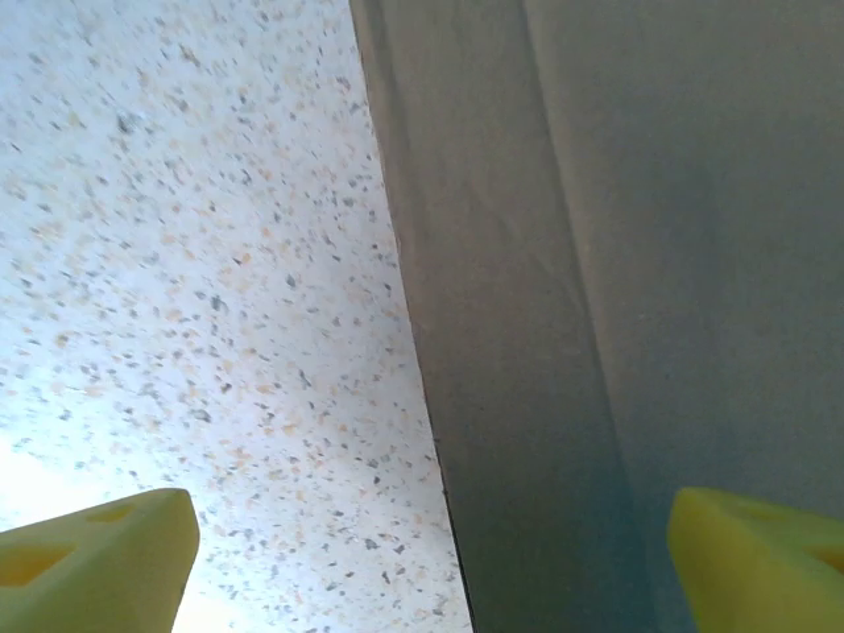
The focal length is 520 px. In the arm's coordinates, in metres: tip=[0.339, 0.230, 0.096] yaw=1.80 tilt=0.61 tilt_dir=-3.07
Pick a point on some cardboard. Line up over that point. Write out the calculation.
Cardboard: at (613, 174)
Going straight down, the gripper lands at: (404, 458)
Error right in the picture ~ 0.073 m
Error up in the picture ~ 0.096 m
Picture right, in the arm's axes = (cos(yaw), sin(yaw)) = (cos(1.80), sin(1.80)) = (-0.227, 0.974)
Picture up, in the arm's axes = (-sin(yaw), cos(yaw)) = (-0.974, -0.227)
Move = error right * picture right + error up * picture up = 0.073 * (-0.227, 0.974) + 0.096 * (-0.974, -0.227) = (-0.110, 0.049) m
New position = tip + move = (0.339, 0.230) + (-0.110, 0.049) = (0.229, 0.279) m
Distance to move = sqrt((-0.110)**2 + 0.049**2) = 0.120 m
Lined up before moving (within 0.02 m)? 0.120 >= 0.02, so no
